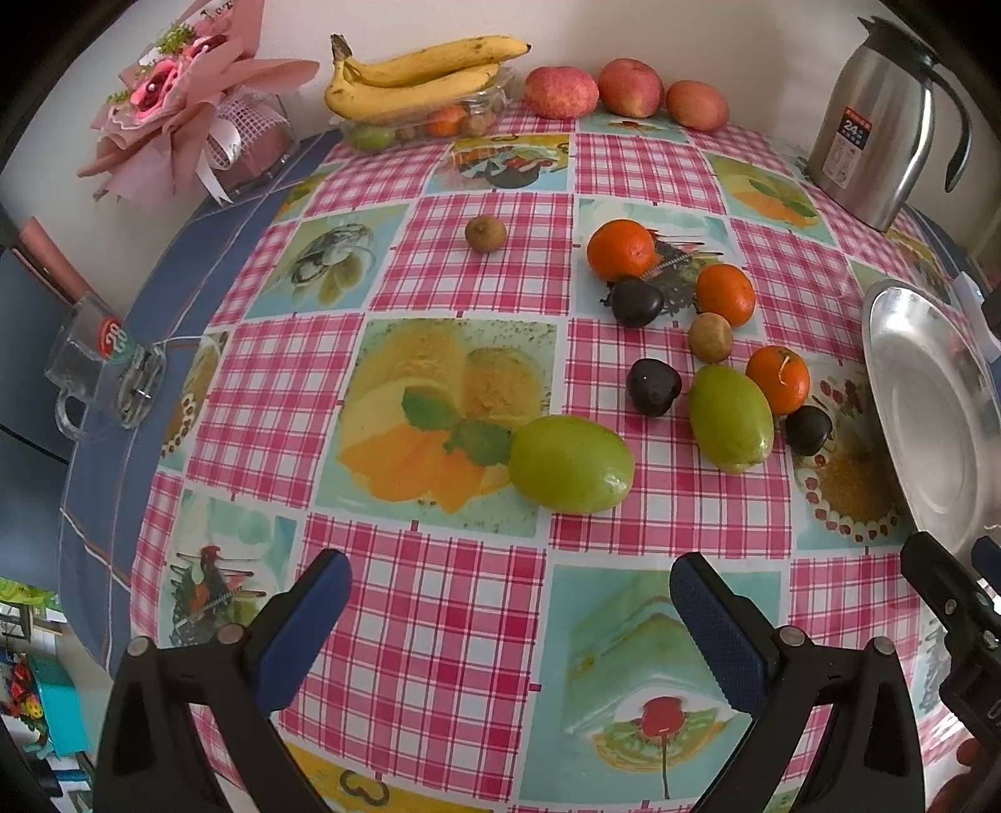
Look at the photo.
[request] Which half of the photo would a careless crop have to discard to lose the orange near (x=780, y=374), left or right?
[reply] right
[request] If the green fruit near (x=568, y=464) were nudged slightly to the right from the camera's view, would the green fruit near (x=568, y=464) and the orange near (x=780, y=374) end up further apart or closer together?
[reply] closer together
